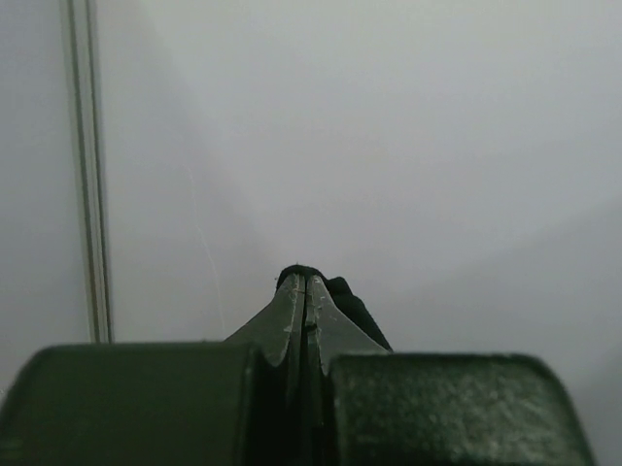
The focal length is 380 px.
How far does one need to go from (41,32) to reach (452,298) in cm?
69.3

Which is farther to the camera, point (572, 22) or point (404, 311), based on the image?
point (404, 311)

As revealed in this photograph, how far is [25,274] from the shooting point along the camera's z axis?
501mm

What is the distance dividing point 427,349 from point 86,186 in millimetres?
630

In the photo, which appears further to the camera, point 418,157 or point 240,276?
point 240,276

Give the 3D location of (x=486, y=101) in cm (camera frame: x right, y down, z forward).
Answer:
(24.2, -18.8, 52.4)

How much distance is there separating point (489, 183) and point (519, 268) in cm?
15.6

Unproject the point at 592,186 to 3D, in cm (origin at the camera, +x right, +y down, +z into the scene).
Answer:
(41.5, -7.4, 55.6)

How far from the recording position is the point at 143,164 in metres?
0.590

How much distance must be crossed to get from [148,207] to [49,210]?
0.449 ft

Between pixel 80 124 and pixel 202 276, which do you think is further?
pixel 202 276

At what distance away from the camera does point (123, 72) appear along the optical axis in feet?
1.777

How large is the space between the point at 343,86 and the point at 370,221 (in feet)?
0.673

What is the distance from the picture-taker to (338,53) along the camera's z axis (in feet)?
1.689

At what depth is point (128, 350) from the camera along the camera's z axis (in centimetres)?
3.5

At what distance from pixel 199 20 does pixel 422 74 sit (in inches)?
12.31

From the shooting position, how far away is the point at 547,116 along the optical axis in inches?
20.67

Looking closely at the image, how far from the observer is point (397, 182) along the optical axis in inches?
22.58

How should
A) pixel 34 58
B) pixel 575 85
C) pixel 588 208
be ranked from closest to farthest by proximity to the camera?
1. pixel 34 58
2. pixel 575 85
3. pixel 588 208

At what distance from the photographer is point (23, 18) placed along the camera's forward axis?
43.1 centimetres

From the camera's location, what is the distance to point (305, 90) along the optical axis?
53.5 centimetres

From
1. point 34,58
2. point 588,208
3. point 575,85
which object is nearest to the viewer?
point 34,58

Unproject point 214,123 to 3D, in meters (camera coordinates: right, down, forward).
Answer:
(-0.146, -0.167, 0.560)
